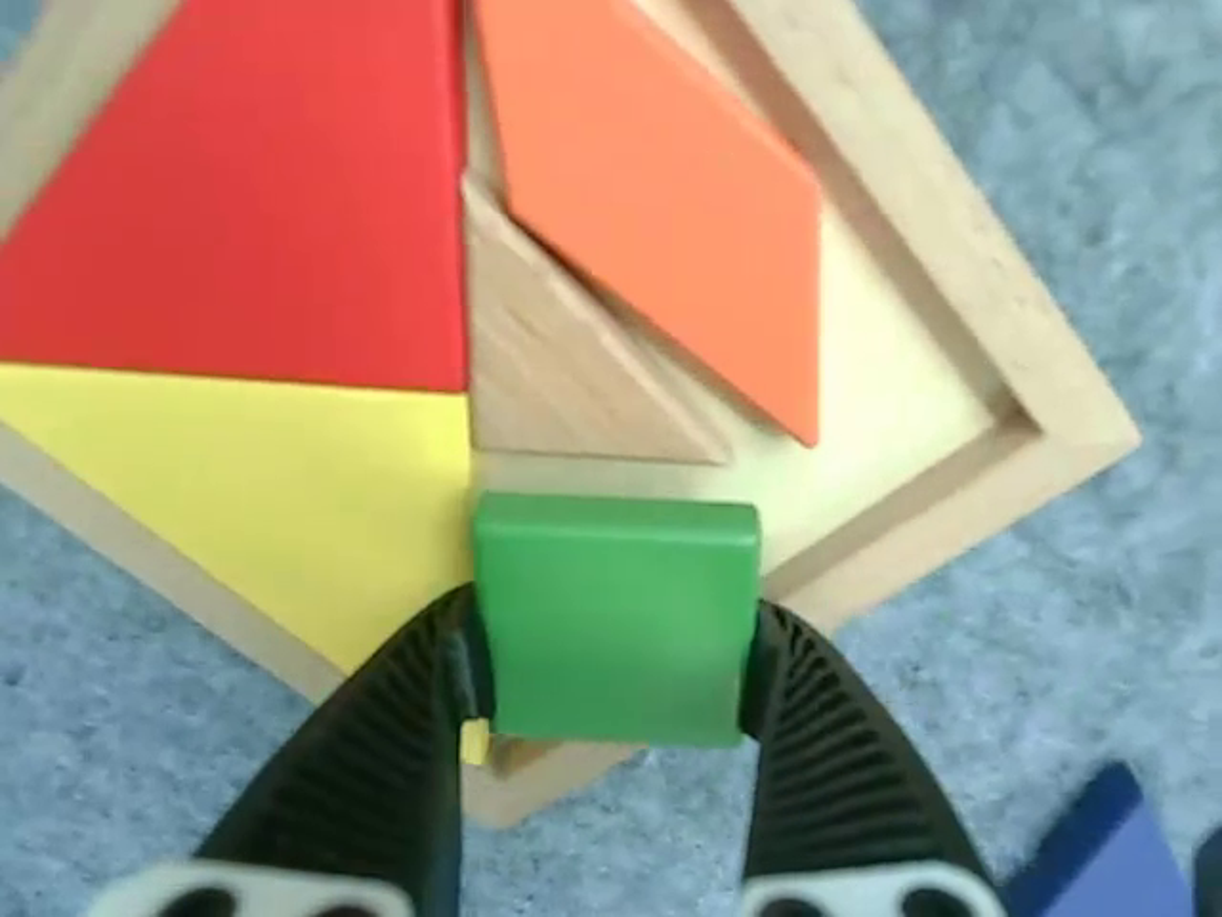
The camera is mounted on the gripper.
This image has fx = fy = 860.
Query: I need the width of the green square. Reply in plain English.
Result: My estimate is 35 millimetres.
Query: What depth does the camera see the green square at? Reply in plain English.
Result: The camera is 109 millimetres from the green square.
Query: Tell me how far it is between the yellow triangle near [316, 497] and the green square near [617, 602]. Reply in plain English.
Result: Roughly 45 millimetres in a straight line.
